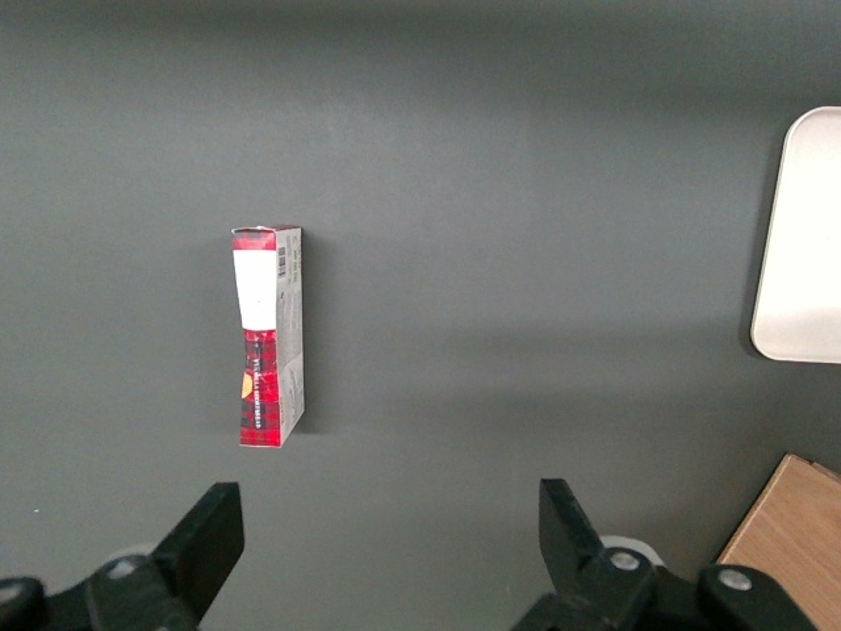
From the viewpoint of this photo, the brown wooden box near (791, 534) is 0.537 m away.
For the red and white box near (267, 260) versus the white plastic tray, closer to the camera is the red and white box.
